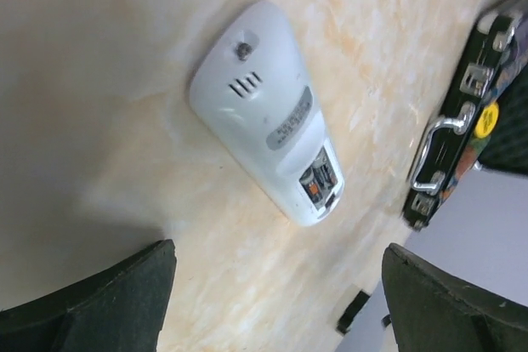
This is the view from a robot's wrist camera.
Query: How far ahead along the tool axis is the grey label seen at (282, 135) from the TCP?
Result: 3.0 centimetres ahead.
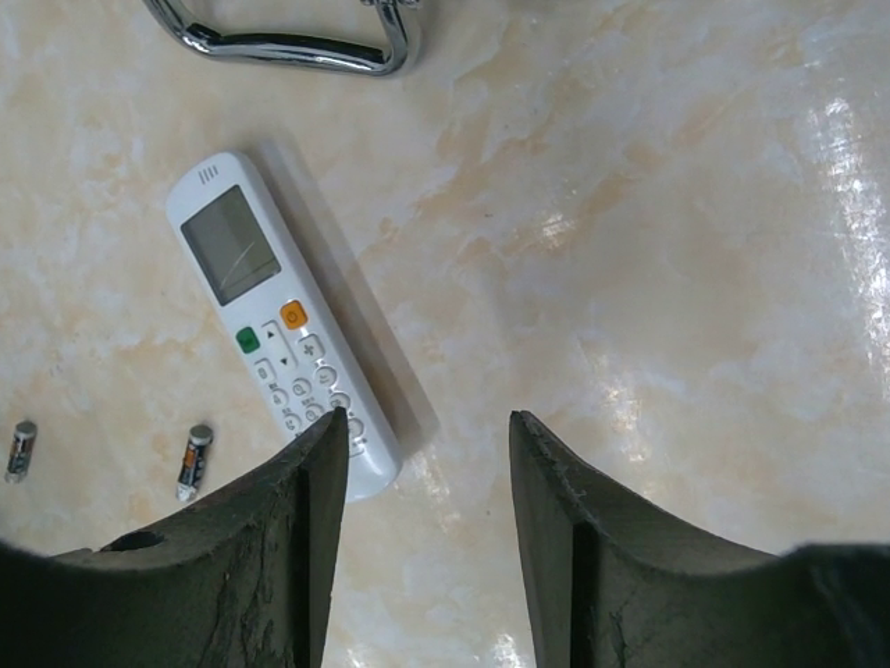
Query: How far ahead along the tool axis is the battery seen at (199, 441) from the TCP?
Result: 6.7 centimetres ahead.
